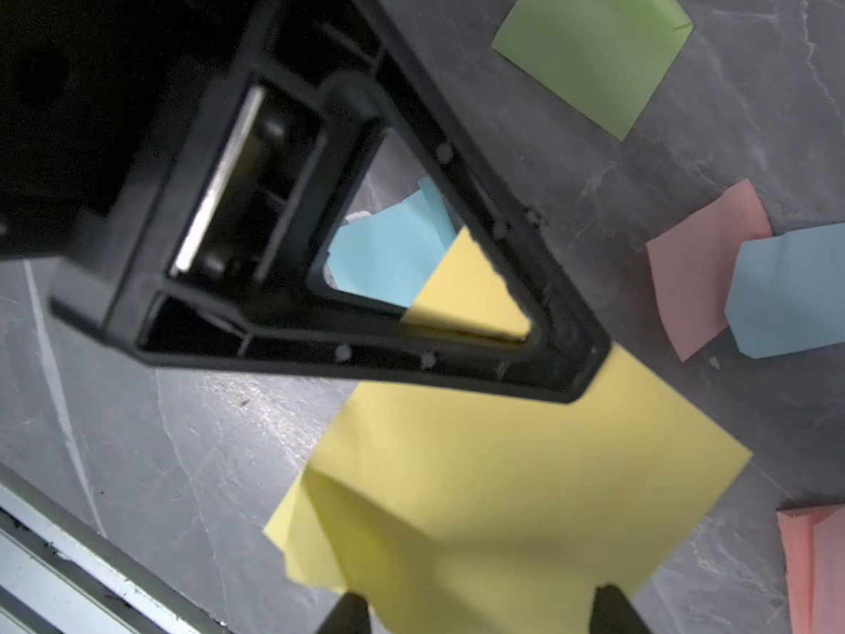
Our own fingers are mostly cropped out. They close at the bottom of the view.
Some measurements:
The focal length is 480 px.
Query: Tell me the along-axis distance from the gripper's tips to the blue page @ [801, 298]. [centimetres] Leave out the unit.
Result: 14.3
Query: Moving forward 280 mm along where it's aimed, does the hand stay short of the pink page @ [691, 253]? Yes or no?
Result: no
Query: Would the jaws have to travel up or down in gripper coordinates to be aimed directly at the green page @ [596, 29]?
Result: up
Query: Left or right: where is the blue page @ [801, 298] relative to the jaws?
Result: right
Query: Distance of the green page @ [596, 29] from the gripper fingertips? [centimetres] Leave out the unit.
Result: 23.1
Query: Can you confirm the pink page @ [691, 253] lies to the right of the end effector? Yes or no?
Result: yes
